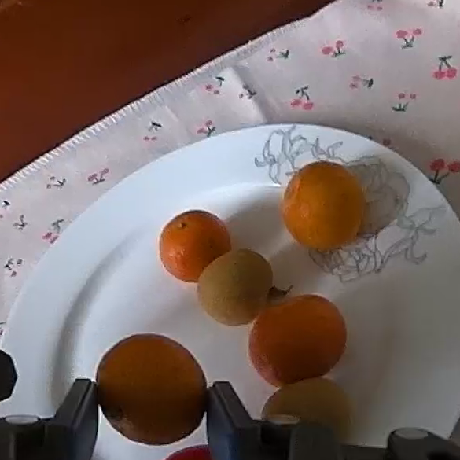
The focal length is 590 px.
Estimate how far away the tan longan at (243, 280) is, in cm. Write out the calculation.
Real size ≈ 2.9 cm
Endpoints: (208, 313), (266, 260)
Size in pixels = √((266 − 208)² + (313 − 260)²) = 79 px
Depth = focal length × real size ÷ size in pixels = 590 × 2.9 ÷ 79 = 21.7 cm
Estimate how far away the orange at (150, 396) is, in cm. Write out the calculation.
Real size ≈ 2.7 cm
Endpoints: (150, 334), (150, 445)
Size in pixels = 445 − 334 = 111 px
Depth = focal length × real size ÷ size in pixels = 590 × 2.7 ÷ 111 = 14.4 cm
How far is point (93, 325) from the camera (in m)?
0.262
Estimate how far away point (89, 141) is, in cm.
35.9
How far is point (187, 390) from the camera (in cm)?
13.7
